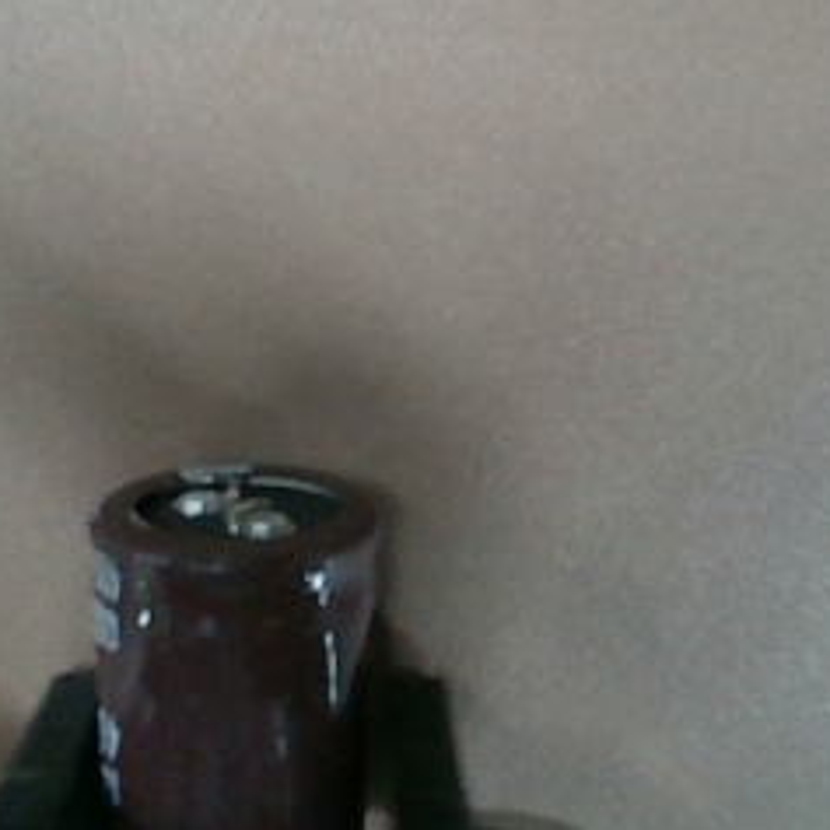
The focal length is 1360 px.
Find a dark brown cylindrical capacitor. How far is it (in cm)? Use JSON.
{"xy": [236, 642], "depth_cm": 12.5}
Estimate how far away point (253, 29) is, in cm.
14.7
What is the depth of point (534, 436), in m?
0.155
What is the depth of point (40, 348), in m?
0.153
